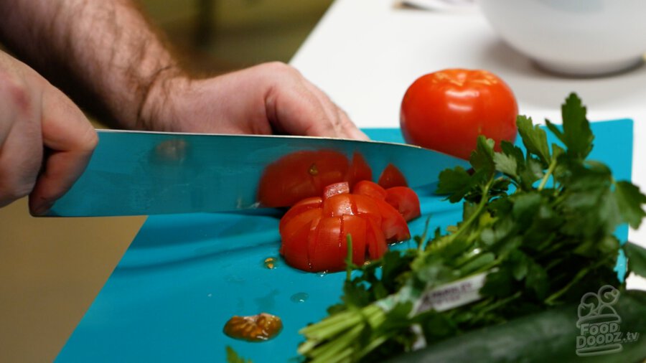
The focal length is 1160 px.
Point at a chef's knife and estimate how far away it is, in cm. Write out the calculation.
Pixel: (211, 170)
Endpoints: (56, 201), (464, 161)
Size in the image = √((464 - 56)² + (201 - 161)²) = 410 px
Real size ≈ 21.0 cm
Depth = focal length · real size / size in the image = 1160 · 21.0 / 410 = 59.4 cm
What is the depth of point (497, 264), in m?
0.453
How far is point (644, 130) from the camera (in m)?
0.669
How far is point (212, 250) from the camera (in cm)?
59.9
